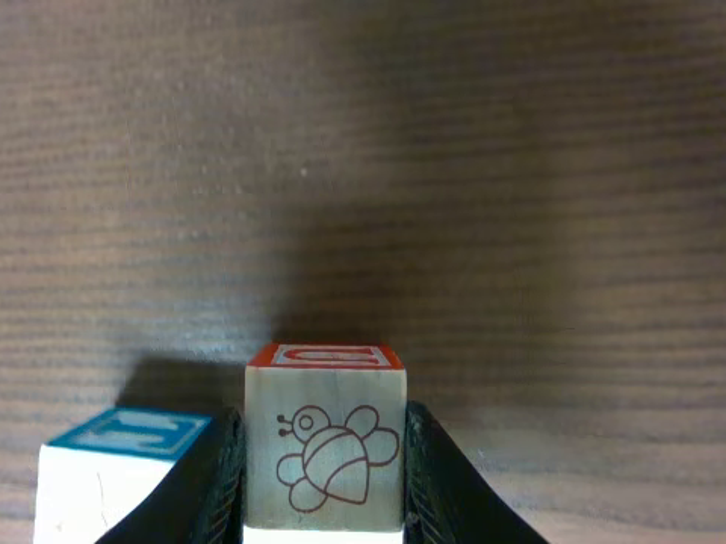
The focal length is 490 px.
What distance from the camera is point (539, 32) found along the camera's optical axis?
0.395 feet

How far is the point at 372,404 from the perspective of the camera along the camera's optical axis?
8.7 centimetres

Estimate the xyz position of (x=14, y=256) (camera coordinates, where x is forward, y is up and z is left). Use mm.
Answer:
(119, 4, 91)

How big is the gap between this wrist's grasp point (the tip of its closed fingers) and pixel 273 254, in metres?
0.048

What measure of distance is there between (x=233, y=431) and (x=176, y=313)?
49 mm

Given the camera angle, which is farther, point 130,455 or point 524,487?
point 524,487

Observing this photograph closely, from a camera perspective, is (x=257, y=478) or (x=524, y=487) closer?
(x=257, y=478)

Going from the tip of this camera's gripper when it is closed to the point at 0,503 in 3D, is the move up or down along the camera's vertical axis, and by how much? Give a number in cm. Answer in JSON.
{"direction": "down", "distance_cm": 2.7}

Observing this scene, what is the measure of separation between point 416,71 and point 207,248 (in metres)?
0.067

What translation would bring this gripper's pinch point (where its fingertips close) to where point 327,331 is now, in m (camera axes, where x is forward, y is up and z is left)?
(0.025, 0.020, -0.001)

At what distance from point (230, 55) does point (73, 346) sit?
0.085m

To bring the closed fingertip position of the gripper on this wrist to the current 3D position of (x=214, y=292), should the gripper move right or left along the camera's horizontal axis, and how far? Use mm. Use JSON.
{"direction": "left", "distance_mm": 28}

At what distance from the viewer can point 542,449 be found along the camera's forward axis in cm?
12.0

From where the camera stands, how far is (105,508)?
89mm

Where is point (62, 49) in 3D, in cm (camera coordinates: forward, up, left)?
(12.0, 5.8, 7.8)

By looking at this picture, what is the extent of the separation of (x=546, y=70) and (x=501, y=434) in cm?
8.7

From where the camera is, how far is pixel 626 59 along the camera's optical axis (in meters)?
0.120

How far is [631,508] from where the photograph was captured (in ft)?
0.392

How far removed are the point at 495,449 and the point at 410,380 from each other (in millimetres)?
26

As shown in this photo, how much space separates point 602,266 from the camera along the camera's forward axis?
0.393 feet

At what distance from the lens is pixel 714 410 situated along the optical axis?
12.0cm

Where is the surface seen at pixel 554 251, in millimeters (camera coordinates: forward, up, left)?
(120, 5, -44)

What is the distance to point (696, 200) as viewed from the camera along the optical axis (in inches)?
4.73

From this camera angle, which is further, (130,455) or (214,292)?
(214,292)

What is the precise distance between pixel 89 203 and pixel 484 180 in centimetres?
9.9
